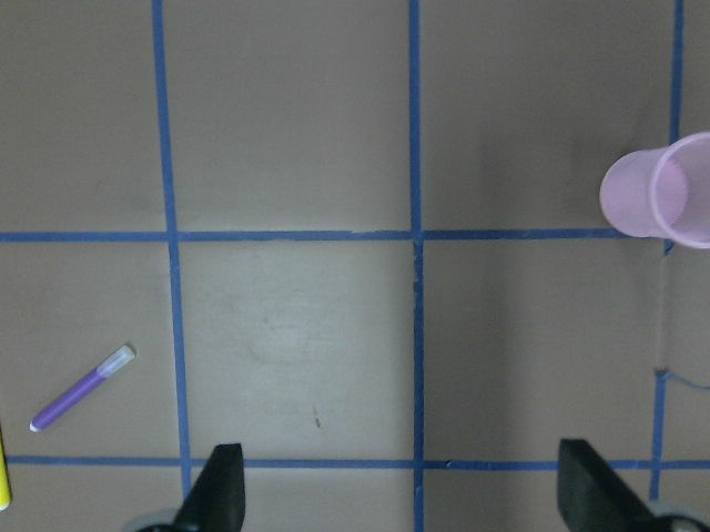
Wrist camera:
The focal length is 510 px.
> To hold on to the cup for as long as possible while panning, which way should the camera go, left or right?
right
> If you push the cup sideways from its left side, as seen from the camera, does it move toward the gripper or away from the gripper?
away from the gripper
